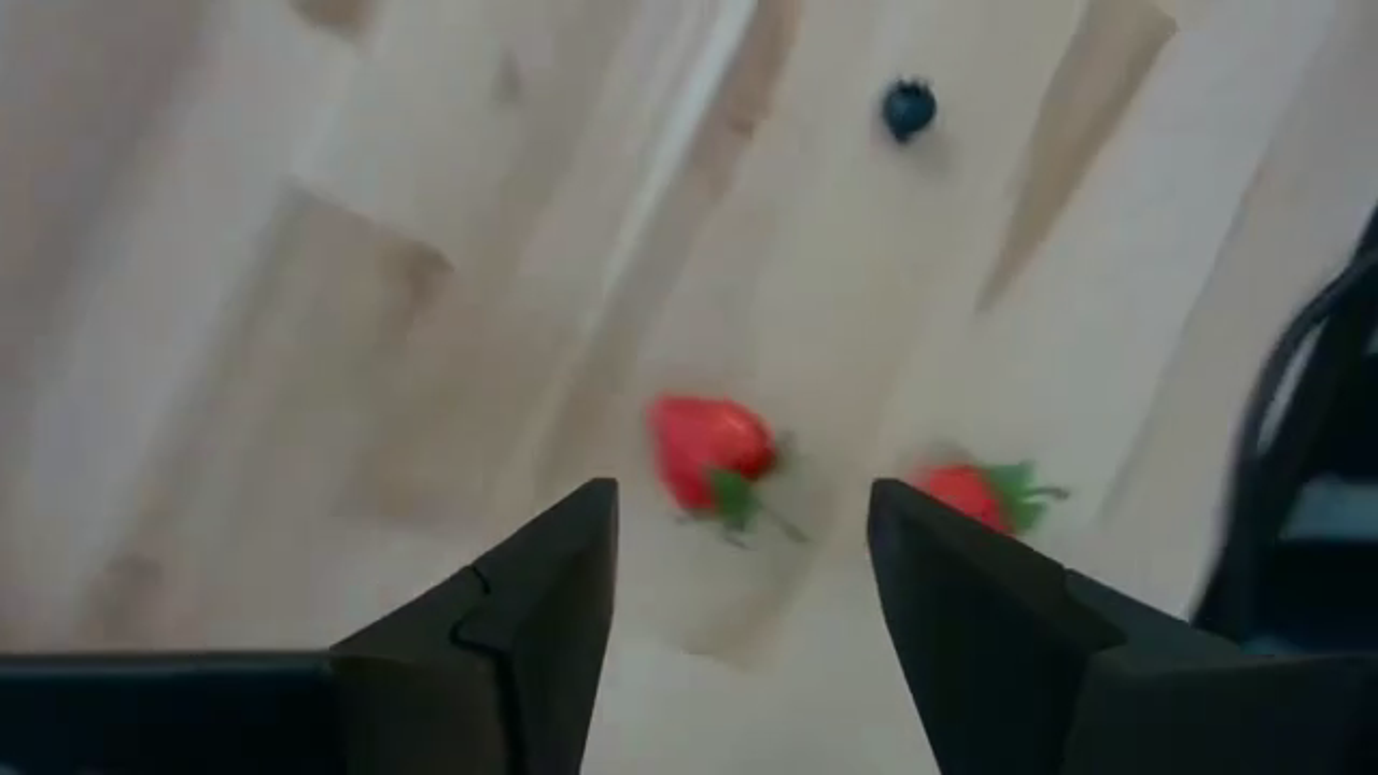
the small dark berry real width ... 1.7cm.
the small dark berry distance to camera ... 21.5cm.
